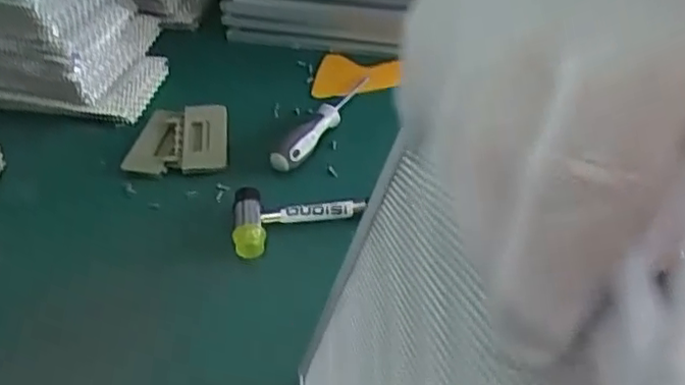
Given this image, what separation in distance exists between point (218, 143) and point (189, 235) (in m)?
0.106

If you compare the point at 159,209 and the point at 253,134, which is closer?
the point at 159,209

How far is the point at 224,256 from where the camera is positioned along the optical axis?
602 millimetres

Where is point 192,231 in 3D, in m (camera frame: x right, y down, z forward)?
(-0.132, 0.034, 0.599)

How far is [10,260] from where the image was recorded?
59.2 centimetres

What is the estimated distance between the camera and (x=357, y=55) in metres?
0.745

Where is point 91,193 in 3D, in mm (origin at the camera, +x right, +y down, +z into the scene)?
(-229, 0, 624)

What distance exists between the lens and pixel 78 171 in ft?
2.089

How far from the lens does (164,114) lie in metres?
0.678

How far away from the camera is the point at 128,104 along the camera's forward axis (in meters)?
0.692

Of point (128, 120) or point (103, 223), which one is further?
point (128, 120)

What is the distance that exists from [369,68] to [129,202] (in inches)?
11.62

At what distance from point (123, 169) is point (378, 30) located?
0.997 ft

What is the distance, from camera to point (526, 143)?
0.126 meters

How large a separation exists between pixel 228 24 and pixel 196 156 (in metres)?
0.209

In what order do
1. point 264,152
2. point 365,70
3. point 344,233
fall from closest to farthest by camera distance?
point 344,233, point 264,152, point 365,70

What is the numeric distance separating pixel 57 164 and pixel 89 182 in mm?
38

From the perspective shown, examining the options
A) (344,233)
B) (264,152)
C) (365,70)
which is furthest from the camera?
(365,70)

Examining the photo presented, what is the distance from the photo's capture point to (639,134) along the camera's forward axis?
119 millimetres

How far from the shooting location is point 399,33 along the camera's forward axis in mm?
736

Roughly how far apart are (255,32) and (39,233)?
0.322 meters

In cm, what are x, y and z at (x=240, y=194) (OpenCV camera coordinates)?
(-8.8, 0.1, 58.6)

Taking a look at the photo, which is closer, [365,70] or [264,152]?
[264,152]
